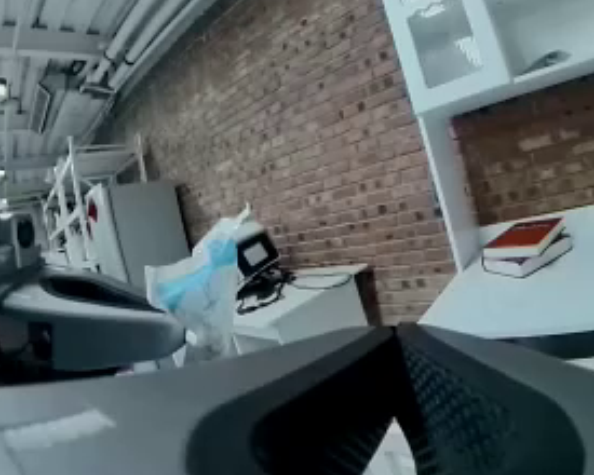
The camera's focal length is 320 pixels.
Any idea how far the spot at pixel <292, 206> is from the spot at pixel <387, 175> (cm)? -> The distance is about 61.5 cm.
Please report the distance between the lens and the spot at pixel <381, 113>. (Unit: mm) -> About 1280 mm from the camera.
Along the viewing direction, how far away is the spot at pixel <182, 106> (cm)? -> It's roughly 240.6 cm from the lens.
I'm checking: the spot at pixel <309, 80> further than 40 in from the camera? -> Yes.
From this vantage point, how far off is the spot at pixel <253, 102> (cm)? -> Somewhere near 182.3 cm.
